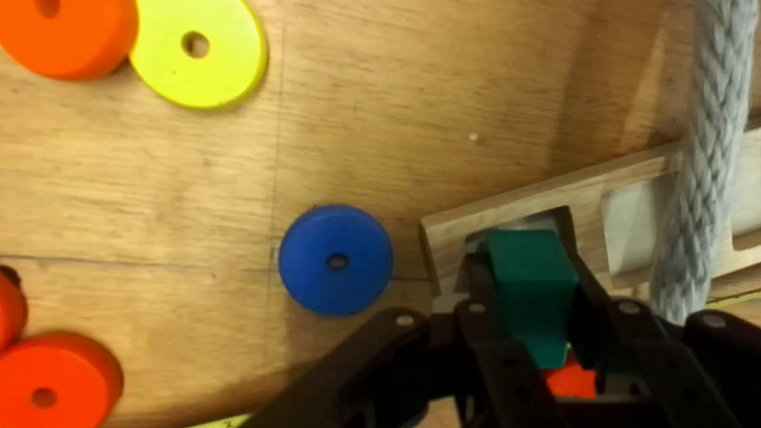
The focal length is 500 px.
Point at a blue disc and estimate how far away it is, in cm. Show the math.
Position in the image: (335, 248)
Endpoints: (279, 259), (391, 259)
Apparent size = 391 - 279 = 112 px
Real size: about 3.6 cm
Distance = focal length * real size / apparent size = 500 * 3.6 / 112 = 16.1 cm
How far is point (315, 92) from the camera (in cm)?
15.4
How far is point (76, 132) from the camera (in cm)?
14.5
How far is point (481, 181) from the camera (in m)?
0.172
